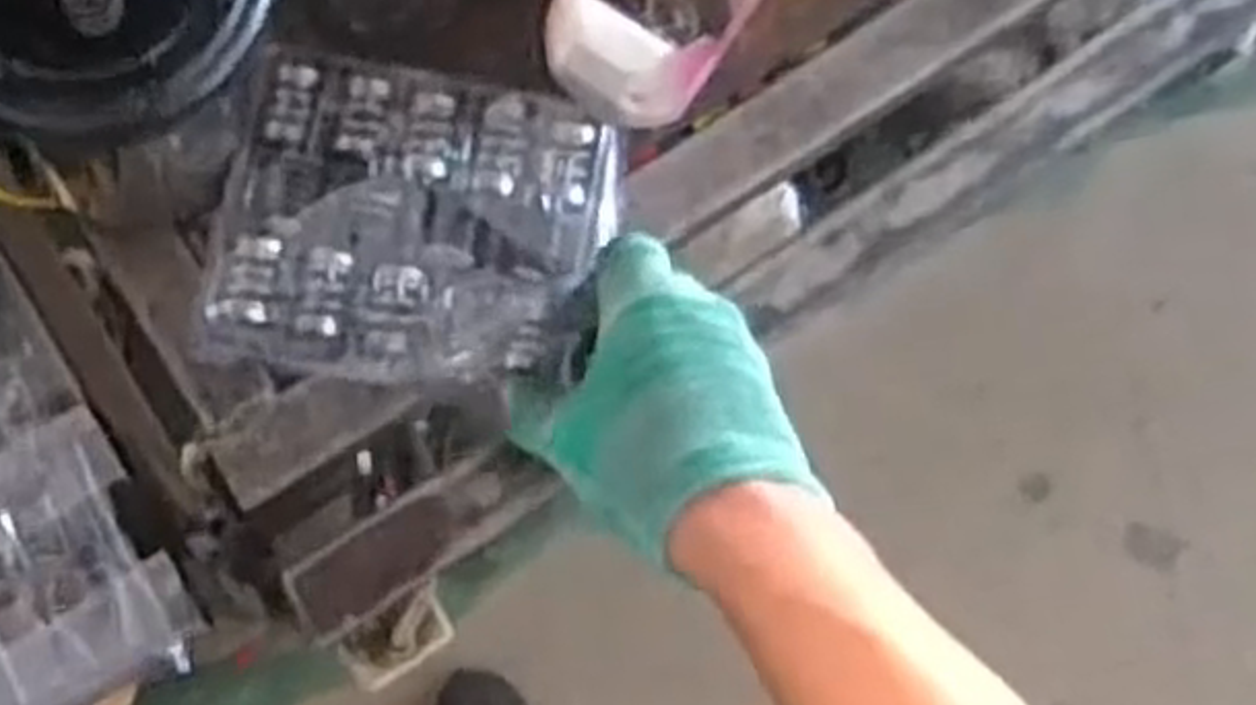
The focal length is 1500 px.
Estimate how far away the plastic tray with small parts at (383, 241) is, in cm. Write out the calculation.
Endpoints: (221, 193), (596, 268)
Real size ≈ 15.7 cm
Size in the image = √((596 - 221)² + (268 - 193)²) = 382 px
Depth = focal length · real size / size in the image = 1500 · 15.7 / 382 = 61.6 cm
